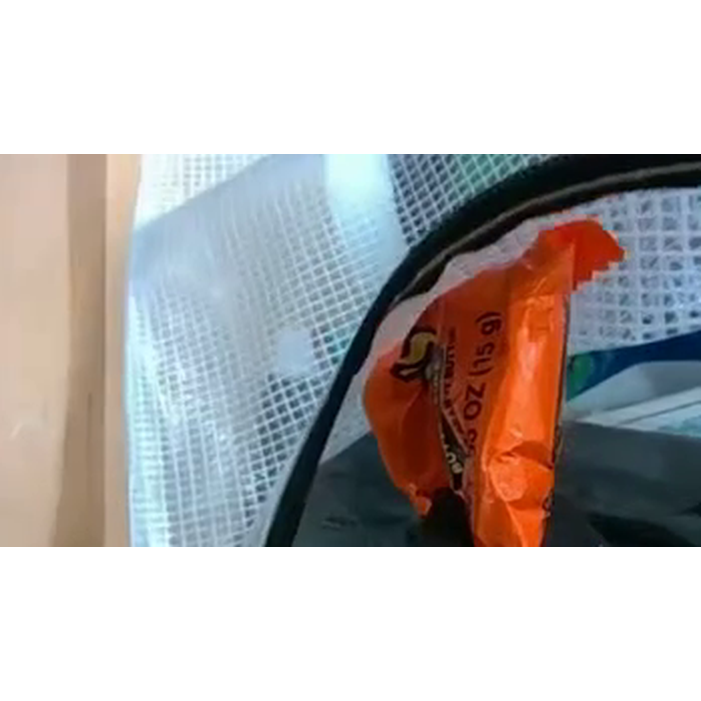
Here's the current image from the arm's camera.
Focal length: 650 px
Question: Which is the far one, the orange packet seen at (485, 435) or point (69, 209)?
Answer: Point (69, 209)

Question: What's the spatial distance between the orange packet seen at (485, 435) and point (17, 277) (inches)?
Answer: Roughly 9.1 in

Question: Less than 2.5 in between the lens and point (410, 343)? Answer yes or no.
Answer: No

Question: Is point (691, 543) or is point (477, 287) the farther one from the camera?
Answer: Point (691, 543)

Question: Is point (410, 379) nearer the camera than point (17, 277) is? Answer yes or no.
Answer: Yes

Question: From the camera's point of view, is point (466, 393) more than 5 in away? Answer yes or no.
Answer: No

